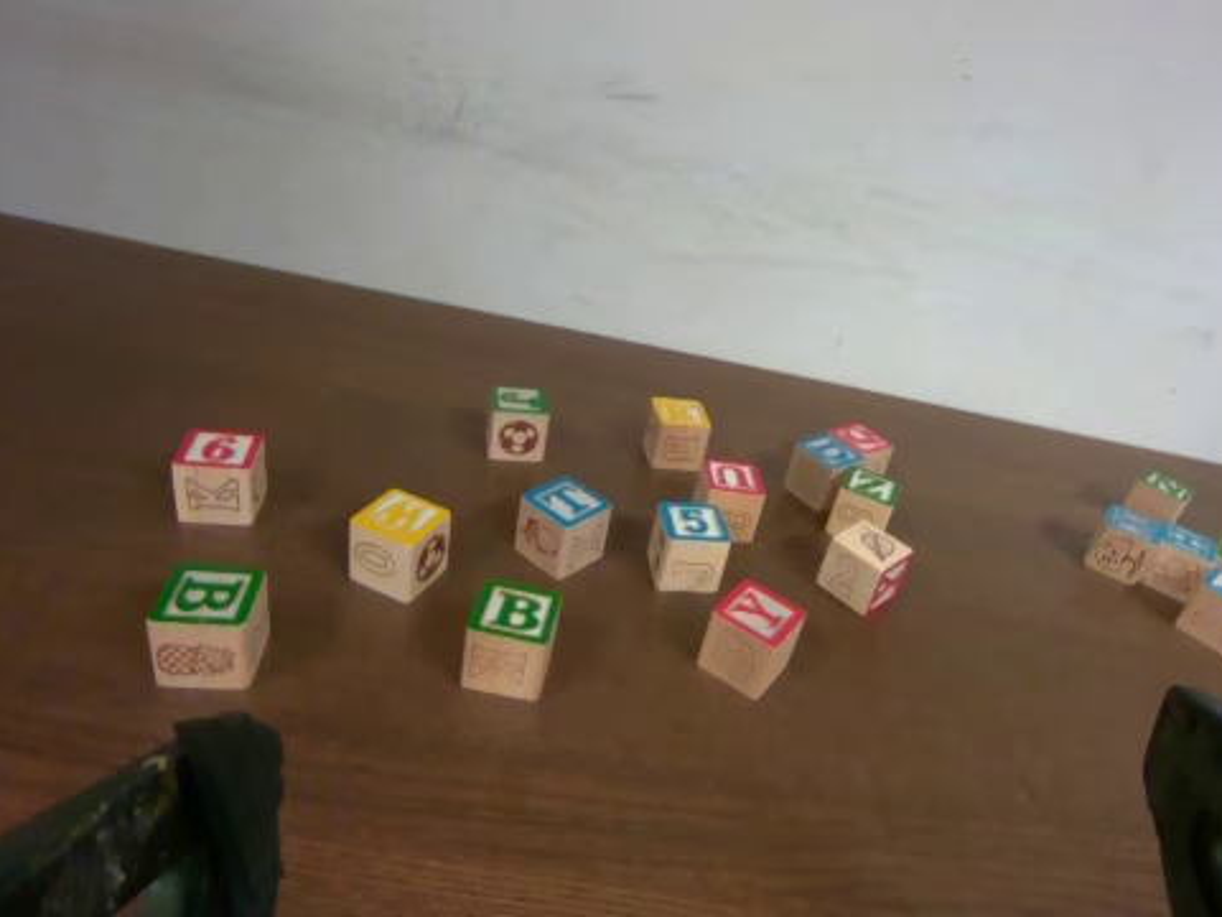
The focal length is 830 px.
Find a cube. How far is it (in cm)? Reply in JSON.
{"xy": [220, 462], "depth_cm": 34.7}
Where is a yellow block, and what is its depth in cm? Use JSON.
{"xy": [400, 518], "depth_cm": 34.1}
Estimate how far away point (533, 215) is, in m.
0.581
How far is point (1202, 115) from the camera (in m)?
0.540
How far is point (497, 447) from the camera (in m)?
0.444
